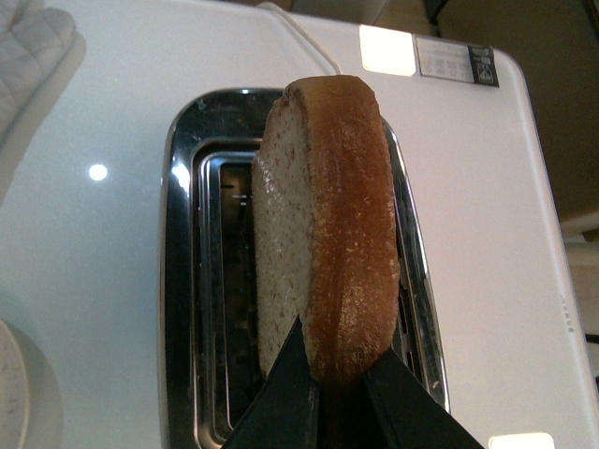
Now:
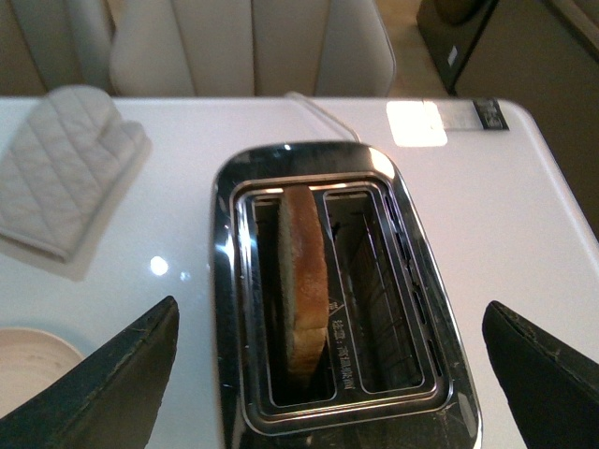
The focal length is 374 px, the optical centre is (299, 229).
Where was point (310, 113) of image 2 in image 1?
[289, 34]
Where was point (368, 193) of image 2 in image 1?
hidden
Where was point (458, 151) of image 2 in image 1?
[445, 105]
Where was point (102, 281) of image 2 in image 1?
[20, 219]
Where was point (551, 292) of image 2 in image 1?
[508, 268]
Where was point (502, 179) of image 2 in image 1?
[483, 143]
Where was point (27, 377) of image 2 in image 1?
out of view
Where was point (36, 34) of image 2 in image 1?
out of view
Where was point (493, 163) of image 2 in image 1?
[477, 124]
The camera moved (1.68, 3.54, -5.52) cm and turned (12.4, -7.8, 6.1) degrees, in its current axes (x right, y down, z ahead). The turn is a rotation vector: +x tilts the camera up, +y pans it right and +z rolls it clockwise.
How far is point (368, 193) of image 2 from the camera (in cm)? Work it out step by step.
Match in image 1: hidden, so can't triangulate
Depth by eye ≈ 29.8 cm
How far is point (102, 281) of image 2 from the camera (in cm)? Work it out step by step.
Match in image 1: (20, 219)
Lens distortion: small
Corrected for the turn = (20, 219) rotated by (-12.4, 7.8, -6.1) degrees = (91, 324)
Disparity in y = 324 − 281 = 43 px
Pixels from centre = 324 − 229 = 95 px
Depth = (focal length × move down − pixels from centre × move ahead) / disparity = (374 × 3.54 − 95 × (-5.52)) / 43 = (1323.96 − (-524.4)) / 43 = 1848.36 / 43 = 43.0 cm
